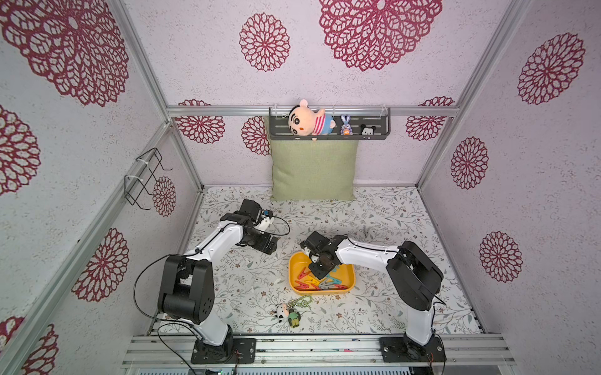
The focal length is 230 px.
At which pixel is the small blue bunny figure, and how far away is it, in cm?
(346, 130), 91.8 cm
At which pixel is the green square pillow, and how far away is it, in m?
(303, 170), 1.027 m
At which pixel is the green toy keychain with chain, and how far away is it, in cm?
(294, 317), 80.8 cm
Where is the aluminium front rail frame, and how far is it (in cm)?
(474, 350), 77.7 cm
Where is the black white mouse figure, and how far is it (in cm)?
(367, 132), 93.5 cm
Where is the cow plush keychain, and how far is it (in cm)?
(281, 311), 81.7 cm
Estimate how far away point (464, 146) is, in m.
0.963
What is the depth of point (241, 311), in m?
0.838
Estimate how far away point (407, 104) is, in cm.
96.9
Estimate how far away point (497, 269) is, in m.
0.805
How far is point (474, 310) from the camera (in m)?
0.881
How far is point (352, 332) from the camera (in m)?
0.795
